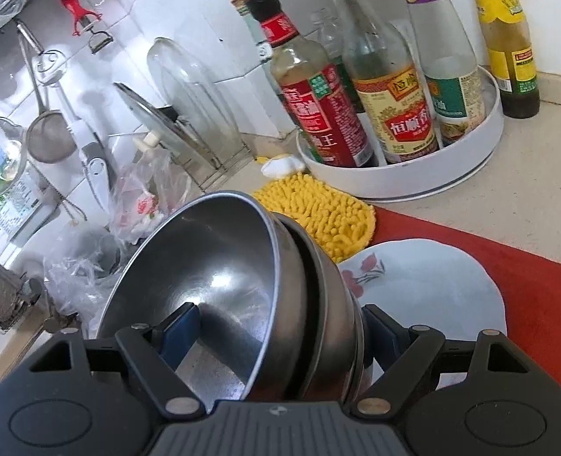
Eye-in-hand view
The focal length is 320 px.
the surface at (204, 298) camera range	0.154 meters
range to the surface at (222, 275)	0.153 meters
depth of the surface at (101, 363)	0.075 meters
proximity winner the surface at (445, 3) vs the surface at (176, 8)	the surface at (445, 3)
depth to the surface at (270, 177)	0.472 meters
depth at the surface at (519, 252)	0.230 meters
